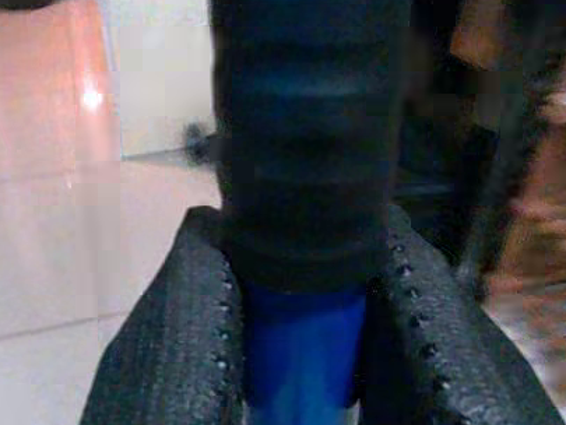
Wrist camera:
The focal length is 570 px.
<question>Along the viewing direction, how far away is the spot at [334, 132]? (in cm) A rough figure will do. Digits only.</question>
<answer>6</answer>
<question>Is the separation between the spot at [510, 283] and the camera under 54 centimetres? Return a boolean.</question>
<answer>False</answer>
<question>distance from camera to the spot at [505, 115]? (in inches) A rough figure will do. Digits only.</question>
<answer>35</answer>
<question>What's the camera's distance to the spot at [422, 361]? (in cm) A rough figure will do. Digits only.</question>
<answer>6</answer>
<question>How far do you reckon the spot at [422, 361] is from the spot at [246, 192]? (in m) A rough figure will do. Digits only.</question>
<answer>0.03</answer>
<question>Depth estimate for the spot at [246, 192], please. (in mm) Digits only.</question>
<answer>69</answer>
